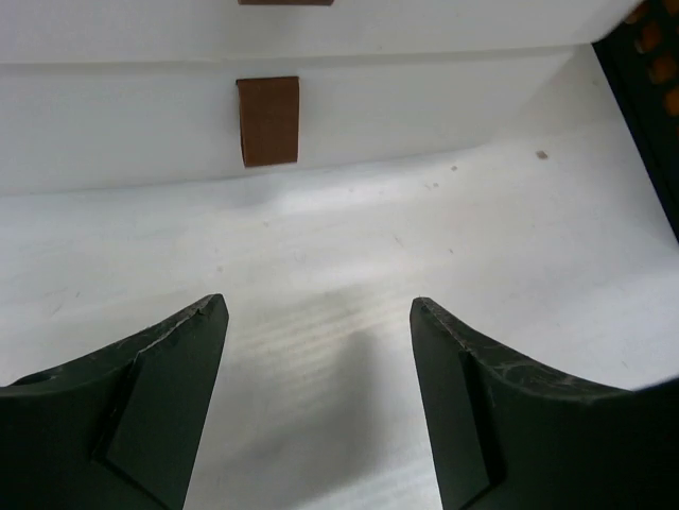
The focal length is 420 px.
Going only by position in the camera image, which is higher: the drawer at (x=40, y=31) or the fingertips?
The drawer at (x=40, y=31).
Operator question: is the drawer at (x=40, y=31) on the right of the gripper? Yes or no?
No.
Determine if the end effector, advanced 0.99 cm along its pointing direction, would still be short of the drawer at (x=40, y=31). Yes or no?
Yes.
